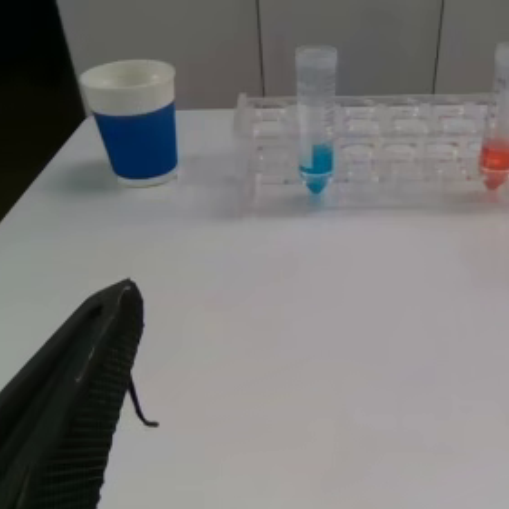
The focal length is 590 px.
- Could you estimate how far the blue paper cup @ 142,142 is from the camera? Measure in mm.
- The blue paper cup @ 142,142 sits about 496 mm away.
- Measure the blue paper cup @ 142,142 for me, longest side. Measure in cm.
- 10.8 cm or so.
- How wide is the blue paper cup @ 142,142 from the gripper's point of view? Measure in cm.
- I'd estimate 6.4 cm.
